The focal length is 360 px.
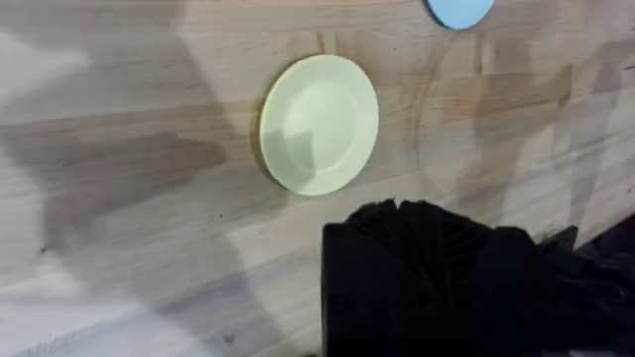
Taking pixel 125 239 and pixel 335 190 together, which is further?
pixel 335 190

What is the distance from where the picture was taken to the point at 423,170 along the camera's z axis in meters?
0.391

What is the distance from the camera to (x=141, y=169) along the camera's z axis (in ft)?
0.774

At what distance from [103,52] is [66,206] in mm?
95

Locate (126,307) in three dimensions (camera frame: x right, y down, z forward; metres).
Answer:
(-0.133, 0.089, 0.256)

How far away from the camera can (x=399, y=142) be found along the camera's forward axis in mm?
360

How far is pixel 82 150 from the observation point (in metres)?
0.215

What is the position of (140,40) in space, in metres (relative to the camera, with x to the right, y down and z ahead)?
(-0.104, -0.085, 0.216)

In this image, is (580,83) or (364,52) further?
(580,83)

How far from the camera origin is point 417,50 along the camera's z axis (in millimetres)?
337

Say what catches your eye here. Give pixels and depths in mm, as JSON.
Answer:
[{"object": "cream plate", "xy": [320, 123], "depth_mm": 300}]

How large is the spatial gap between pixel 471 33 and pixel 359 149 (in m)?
0.177

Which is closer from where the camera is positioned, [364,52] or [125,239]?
[125,239]

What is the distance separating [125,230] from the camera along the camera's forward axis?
241 mm

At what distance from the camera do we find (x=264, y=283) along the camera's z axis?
318mm

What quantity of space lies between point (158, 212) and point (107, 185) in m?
0.037

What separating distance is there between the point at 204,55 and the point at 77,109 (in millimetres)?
82

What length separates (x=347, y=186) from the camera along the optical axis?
1.114 ft
